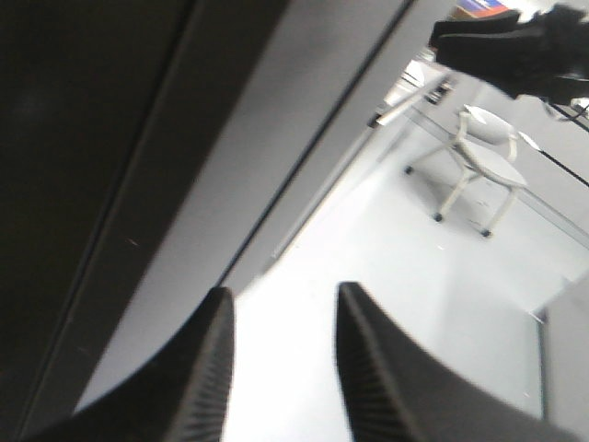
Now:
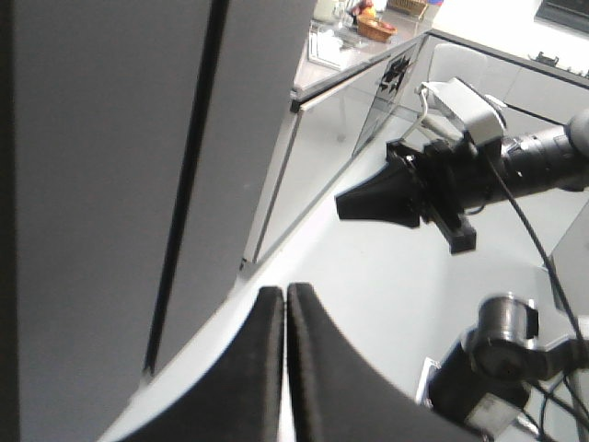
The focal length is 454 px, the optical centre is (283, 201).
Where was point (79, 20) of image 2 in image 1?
[293, 57]
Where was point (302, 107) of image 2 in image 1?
[378, 121]
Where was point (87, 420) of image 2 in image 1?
hidden
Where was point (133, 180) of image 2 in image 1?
[244, 200]
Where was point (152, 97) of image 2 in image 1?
[296, 124]
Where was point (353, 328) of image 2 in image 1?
hidden
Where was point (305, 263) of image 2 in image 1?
[318, 266]
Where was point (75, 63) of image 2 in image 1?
[267, 100]
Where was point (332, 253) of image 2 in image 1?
[345, 261]
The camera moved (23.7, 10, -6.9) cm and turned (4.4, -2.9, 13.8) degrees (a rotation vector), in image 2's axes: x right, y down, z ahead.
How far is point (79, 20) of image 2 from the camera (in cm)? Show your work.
In image 1: (293, 57)
Lens distortion: small
With the camera's turn undone = (293, 57) rotated by (-4.4, 2.9, -13.8) degrees = (286, 93)
Shift in x = 286 - 79 = 207 px
Pixels from centre = 286 - 283 = 3 px
Depth = (focal length × move right - pixels from centre × move ahead) / shift = (454 × 23.7 - 3 × (-6.9)) / 207 = (10759.8 - (-20.7)) / 207 = 10780.5 / 207 = 52.1 cm
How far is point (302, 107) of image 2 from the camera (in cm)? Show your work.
In image 1: (378, 121)
Lens distortion: small
With the camera's turn undone = (378, 121) rotated by (-4.4, 2.9, -13.8) degrees = (383, 133)
Shift in x = 383 - 302 = 81 px
Pixels from centre = 383 - 283 = 100 px
Depth = (focal length × move right - pixels from centre × move ahead) / shift = (454 × 23.7 - 100 × (-6.9)) / 81 = (10759.8 - (-690)) / 81 = 11449.8 / 81 = 141.4 cm
